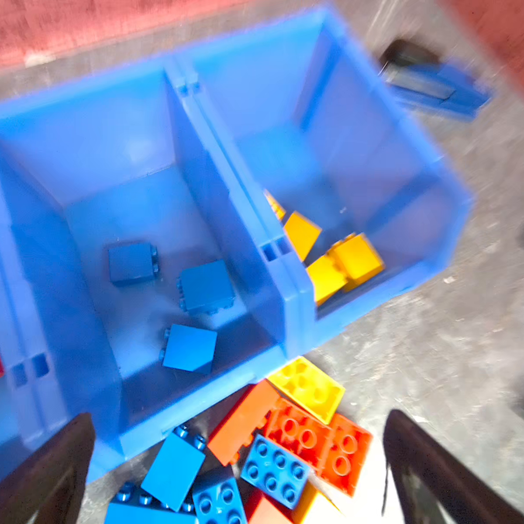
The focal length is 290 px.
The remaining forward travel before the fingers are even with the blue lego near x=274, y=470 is 0.074m.
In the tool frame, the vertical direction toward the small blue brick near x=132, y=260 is down.
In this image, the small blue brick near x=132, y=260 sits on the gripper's left.
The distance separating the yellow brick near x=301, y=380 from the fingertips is 0.175m.
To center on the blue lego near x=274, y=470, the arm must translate right.
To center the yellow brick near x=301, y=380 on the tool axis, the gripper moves 0.054m right and 0.115m down.
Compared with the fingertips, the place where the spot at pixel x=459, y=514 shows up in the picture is lower.
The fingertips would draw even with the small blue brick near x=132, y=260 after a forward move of 0.182m.
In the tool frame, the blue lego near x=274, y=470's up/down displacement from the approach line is 0.157m down.
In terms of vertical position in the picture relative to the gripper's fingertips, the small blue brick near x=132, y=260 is further up.
